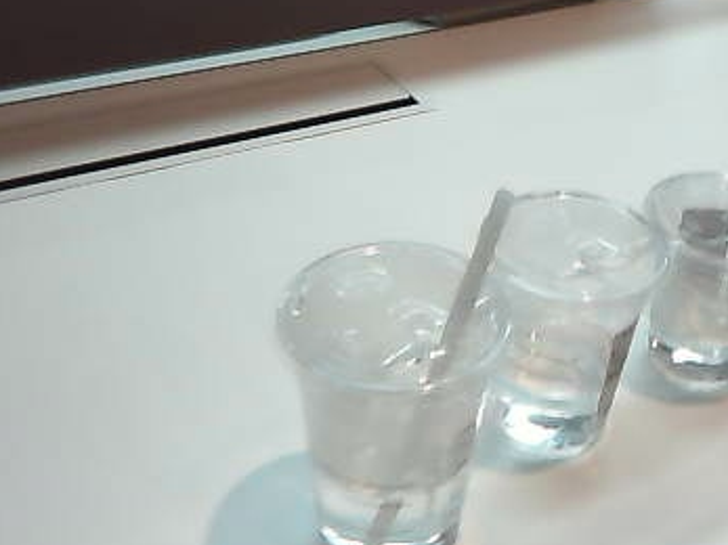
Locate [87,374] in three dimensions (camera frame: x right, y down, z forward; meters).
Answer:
(-0.157, 0.057, 0.578)

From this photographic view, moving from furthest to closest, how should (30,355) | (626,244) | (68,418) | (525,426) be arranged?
(30,355), (68,418), (525,426), (626,244)

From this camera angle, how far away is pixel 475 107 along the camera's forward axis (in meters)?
0.847

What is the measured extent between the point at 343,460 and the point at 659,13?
81.5cm

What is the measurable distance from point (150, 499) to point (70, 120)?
0.423m

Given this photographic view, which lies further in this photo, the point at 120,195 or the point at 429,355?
the point at 120,195

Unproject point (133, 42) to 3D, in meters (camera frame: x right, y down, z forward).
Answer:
(-0.199, -0.201, 0.852)

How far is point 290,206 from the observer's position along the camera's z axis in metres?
0.719

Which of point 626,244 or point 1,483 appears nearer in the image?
point 626,244

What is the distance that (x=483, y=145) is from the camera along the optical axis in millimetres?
794

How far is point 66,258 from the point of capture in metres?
0.668

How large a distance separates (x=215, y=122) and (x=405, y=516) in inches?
19.16

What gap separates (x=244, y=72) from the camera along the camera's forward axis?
90.2cm

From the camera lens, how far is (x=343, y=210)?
71.3 centimetres

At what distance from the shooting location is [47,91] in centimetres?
86.6

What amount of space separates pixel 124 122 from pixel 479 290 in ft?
1.648

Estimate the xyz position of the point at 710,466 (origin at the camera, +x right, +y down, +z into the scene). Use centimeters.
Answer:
(18.9, 10.7, 51.1)

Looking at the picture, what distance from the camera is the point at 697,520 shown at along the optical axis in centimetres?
48.3

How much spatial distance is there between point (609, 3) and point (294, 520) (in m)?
0.781

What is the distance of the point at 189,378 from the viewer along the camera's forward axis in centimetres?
57.3

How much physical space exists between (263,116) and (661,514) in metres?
0.495

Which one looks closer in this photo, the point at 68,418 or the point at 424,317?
the point at 424,317

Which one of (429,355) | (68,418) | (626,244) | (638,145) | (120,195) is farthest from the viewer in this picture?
(638,145)
